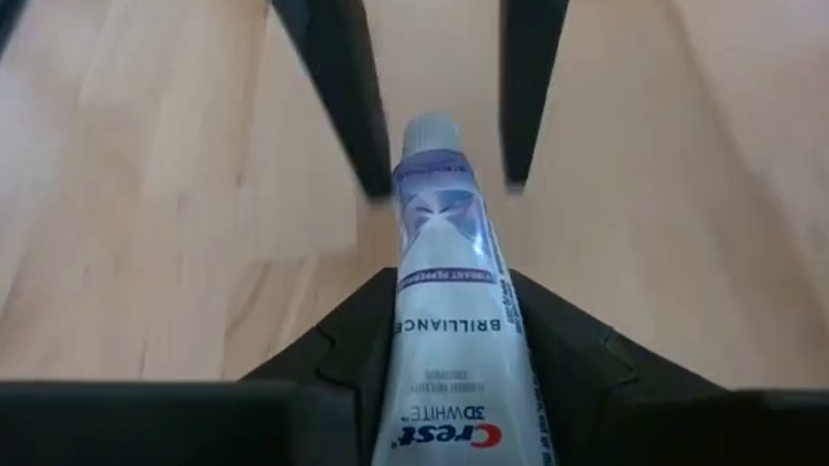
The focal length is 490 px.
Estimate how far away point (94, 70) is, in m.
0.241
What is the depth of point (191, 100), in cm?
22.1
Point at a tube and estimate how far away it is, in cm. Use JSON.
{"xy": [463, 404], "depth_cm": 6.9}
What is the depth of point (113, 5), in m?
0.265
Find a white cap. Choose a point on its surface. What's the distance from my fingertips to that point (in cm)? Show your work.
Where the fingertips would meet: at (457, 286), depth: about 10.9 cm
White cap: at (433, 133), depth: about 11.8 cm
Ahead = object depth - fingertip depth = 11.8 - 10.9 = 0.9 cm
Right of the fingertips: about -0.5 cm
Down from the fingertips: about -3.6 cm
Total distance = sqrt(ahead^2 + right^2 + down^2) = sqrt(0.9^2 + (-0.5)^2 + (-3.6)^2) = 3.7 cm
